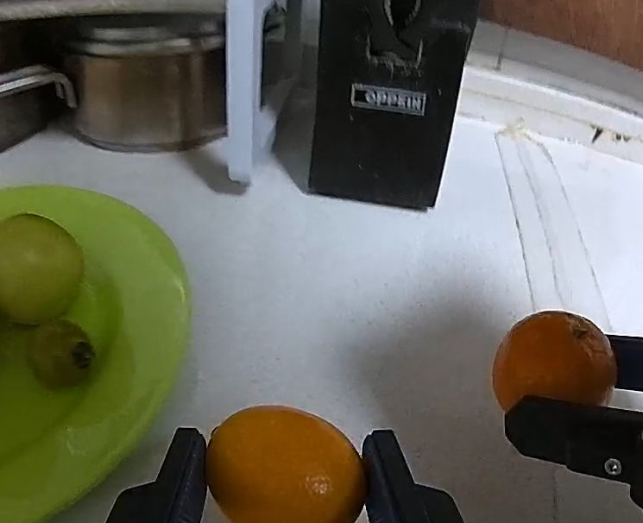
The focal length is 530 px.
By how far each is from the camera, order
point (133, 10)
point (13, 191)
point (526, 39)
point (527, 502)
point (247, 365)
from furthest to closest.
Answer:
point (526, 39), point (13, 191), point (133, 10), point (247, 365), point (527, 502)

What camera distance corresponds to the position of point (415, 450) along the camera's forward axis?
0.657 ft

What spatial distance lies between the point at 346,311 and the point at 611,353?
5.28 inches

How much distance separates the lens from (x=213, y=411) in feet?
0.670

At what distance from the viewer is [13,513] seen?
0.141m

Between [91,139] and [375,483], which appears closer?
[375,483]

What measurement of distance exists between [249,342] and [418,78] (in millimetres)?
171

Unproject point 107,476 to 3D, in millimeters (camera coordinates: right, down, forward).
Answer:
(-79, 79, 174)

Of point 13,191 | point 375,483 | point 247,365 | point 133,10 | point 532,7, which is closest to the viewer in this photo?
point 375,483

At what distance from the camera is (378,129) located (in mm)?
301

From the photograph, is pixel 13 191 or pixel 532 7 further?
pixel 532 7

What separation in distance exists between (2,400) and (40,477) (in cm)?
5.0

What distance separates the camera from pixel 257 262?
0.277 metres

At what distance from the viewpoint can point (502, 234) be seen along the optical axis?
323 mm

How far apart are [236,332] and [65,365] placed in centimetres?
8.0

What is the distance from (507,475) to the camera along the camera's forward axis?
193 mm

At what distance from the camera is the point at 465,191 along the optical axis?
0.358m

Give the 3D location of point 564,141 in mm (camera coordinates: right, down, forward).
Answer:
(228, -115, 455)

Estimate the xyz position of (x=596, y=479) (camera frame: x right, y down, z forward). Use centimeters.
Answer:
(12.1, 9.0, 19.4)

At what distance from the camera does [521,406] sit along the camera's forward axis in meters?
0.141

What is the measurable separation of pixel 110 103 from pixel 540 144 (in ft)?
1.162

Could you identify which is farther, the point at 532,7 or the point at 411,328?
the point at 532,7

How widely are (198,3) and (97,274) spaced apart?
0.147 meters
